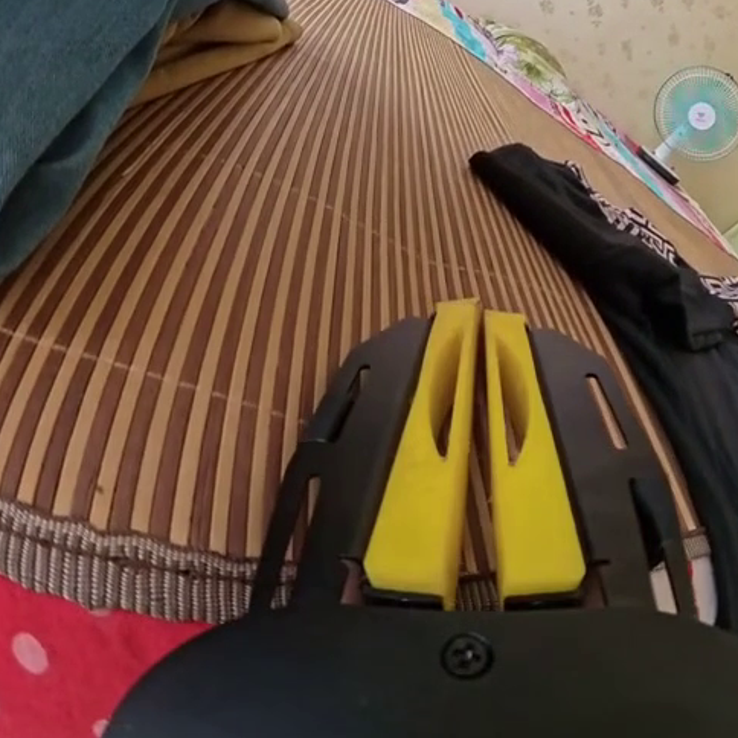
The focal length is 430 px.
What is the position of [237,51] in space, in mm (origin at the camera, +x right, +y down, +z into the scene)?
(-102, -204, 239)

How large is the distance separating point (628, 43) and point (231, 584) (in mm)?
2070

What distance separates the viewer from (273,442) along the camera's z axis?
13.1 centimetres

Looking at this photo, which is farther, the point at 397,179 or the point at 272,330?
the point at 397,179

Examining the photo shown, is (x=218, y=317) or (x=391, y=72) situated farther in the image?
(x=391, y=72)

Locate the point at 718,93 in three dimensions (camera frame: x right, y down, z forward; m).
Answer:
(1.273, -1.054, 1.035)

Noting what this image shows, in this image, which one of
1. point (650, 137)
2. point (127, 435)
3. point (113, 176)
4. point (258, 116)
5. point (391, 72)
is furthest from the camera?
point (650, 137)

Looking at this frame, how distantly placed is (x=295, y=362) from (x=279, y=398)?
1.6 centimetres

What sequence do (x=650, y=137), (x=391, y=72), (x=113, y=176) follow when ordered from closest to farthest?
(x=113, y=176)
(x=391, y=72)
(x=650, y=137)

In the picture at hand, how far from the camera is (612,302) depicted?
0.263 metres

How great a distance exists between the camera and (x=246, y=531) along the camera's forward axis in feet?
0.372

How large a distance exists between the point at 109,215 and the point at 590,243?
278 mm

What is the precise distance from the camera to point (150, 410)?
0.118 meters

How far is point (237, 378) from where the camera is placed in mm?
137

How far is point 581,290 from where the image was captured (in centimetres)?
27.5

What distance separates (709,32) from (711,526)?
2.134 meters

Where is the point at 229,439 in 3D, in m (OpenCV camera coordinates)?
(-0.041, 0.021, 0.125)

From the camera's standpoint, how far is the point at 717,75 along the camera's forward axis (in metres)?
0.996

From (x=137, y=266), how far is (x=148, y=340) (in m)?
0.031

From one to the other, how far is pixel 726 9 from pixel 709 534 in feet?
7.149

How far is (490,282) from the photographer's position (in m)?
0.230

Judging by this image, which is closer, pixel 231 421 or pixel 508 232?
pixel 231 421

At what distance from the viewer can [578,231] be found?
0.863 ft
